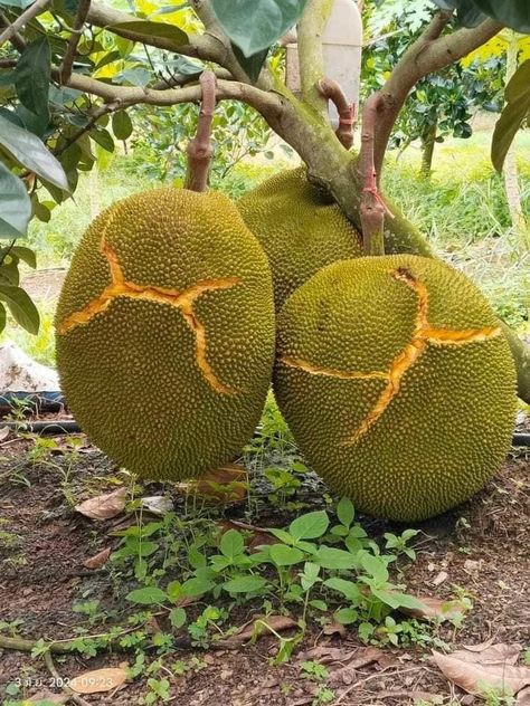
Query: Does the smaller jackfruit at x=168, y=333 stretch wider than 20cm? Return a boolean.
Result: true
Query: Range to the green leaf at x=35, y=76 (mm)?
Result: 1703mm
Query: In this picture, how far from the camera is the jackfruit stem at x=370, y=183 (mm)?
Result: 2023mm
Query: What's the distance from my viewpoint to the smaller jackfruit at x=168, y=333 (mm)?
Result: 1825mm
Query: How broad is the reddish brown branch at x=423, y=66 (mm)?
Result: 50mm
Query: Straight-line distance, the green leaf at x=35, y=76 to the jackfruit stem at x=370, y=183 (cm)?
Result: 57.2cm
